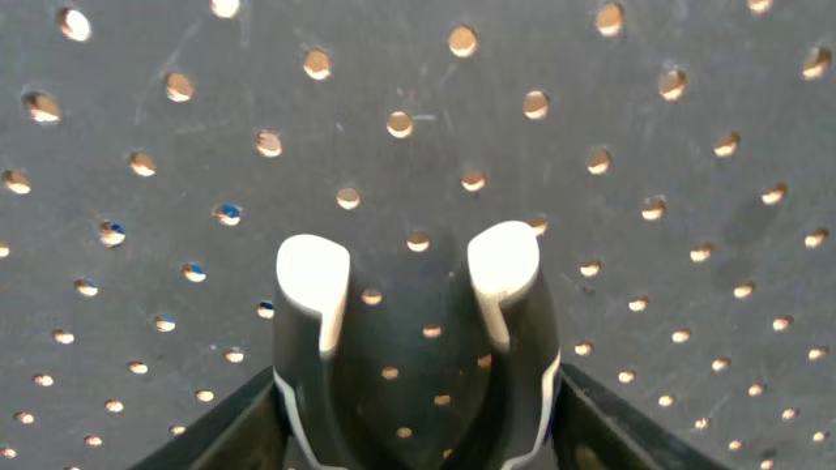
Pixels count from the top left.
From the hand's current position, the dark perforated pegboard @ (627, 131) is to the right.
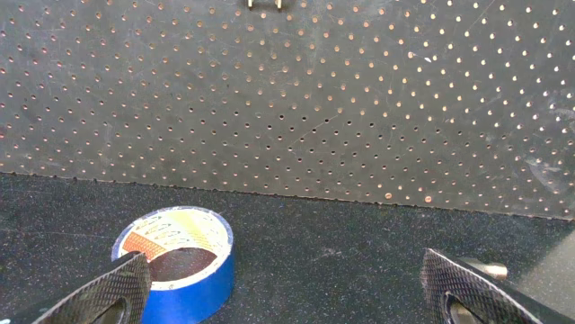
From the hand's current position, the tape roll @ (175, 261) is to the left.
